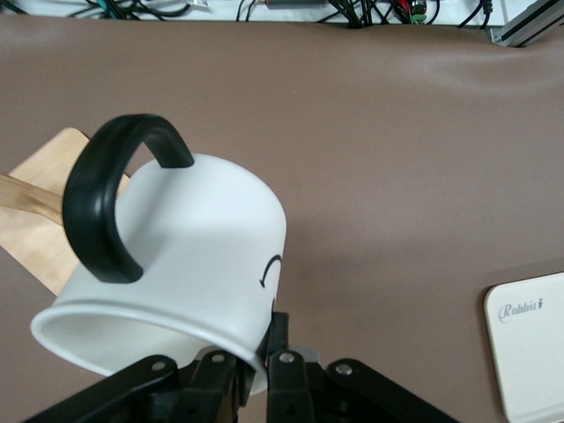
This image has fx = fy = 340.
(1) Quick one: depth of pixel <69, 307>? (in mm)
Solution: 107 mm
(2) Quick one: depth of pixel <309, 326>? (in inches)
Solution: 19 in
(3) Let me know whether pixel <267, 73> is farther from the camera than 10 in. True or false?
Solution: true
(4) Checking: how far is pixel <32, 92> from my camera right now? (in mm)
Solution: 442 mm
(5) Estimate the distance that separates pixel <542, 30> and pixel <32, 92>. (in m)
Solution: 0.77 m
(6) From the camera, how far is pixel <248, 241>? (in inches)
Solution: 6 in
